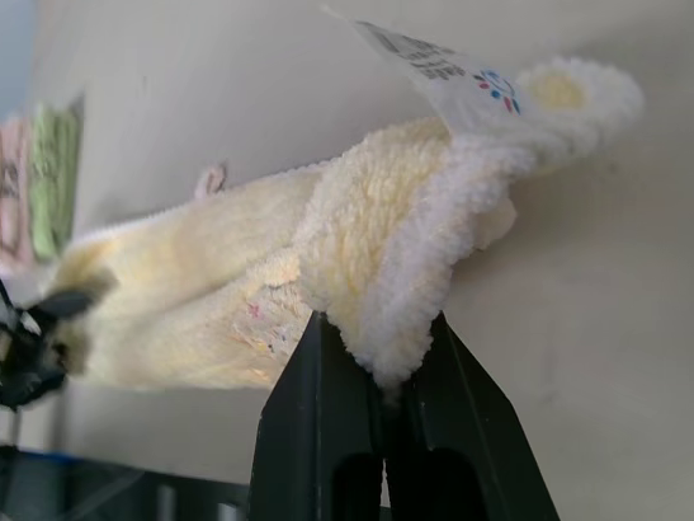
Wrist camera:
Which one is less deep in the scene, point (638, 240) or point (94, 179)?
1. point (638, 240) 2. point (94, 179)
Answer: 1. point (638, 240)
In terms of distance to the camera, which is greater: point (546, 6) or point (75, 163)?
1. point (75, 163) 2. point (546, 6)
Answer: 1. point (75, 163)
Estimate how far from the lens point (477, 167) is.
1. 2.6 cm 2. 10.5 cm 3. 6.6 cm 4. 4.2 cm
Answer: 3. 6.6 cm
Checking: how far is point (560, 290) from my camera right now?
1. 29.8 cm 2. 125.7 cm 3. 14.5 cm 4. 61.2 cm
Answer: 3. 14.5 cm
Estimate depth: point (50, 388).
1. 10.9 cm 2. 19.2 cm 3. 34.0 cm
Answer: 3. 34.0 cm
